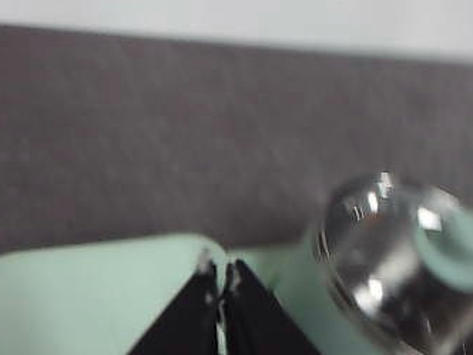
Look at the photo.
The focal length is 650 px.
depth of the small steamer at x=426, y=332	46.1 centimeters.
vertical aim offset for the small steamer at x=426, y=332, gripper frame	Down: 22.7 centimeters.
